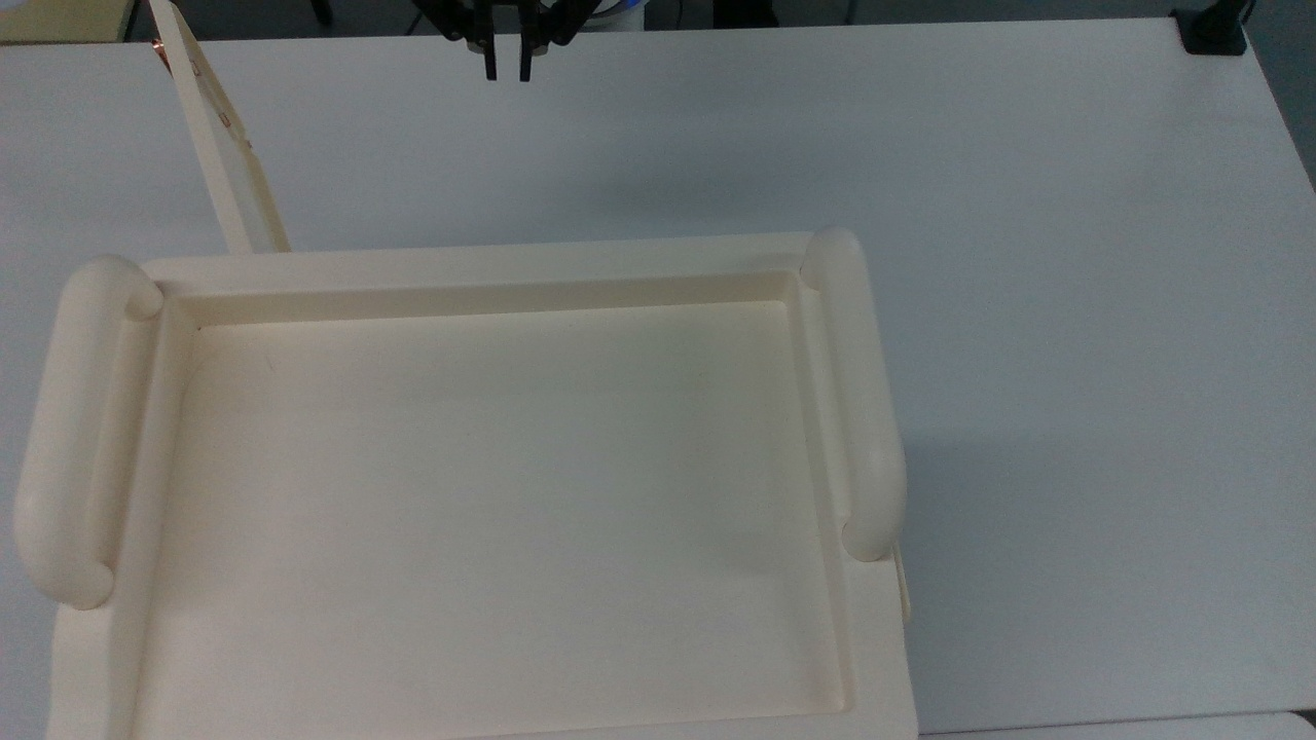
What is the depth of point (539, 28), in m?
0.64
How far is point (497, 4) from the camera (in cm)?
61.2
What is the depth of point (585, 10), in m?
0.62
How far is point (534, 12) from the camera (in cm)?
61.1
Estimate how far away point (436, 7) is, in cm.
61.0
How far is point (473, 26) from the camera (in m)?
0.63
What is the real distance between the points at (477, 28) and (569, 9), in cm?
6.5
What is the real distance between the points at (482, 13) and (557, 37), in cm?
5.5
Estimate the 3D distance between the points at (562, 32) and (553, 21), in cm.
1.3
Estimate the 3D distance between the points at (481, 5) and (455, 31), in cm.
3.6
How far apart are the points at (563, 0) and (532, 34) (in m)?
0.03
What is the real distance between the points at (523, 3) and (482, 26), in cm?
4.0
